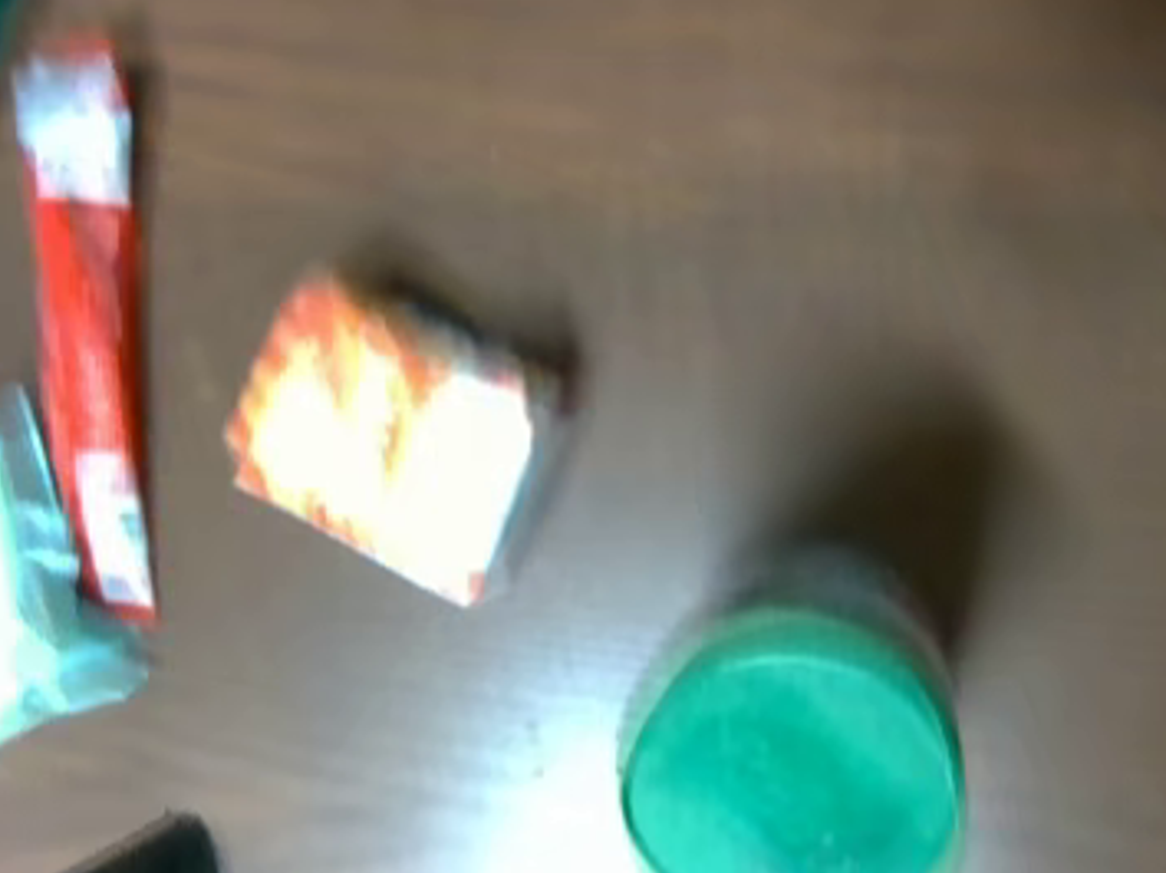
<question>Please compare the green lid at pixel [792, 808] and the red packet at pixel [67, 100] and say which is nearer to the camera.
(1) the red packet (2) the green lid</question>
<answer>2</answer>
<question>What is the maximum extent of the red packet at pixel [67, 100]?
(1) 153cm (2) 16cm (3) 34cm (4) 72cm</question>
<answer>2</answer>
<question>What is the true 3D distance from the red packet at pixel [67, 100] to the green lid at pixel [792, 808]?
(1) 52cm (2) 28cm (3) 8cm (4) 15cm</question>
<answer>2</answer>
